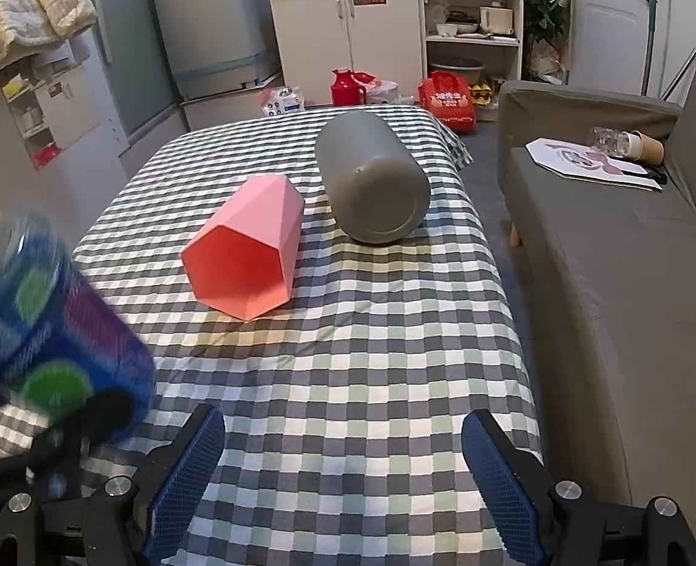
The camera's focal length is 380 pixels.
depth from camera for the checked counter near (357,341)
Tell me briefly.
Estimated at 20.5 centimetres.
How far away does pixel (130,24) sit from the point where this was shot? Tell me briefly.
124.1 centimetres or so.
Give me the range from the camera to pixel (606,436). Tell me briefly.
Looks like 34.2 centimetres.
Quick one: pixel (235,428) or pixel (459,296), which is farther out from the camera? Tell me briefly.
I'd go with pixel (459,296).
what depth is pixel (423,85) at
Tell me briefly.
Approximately 154.4 centimetres.
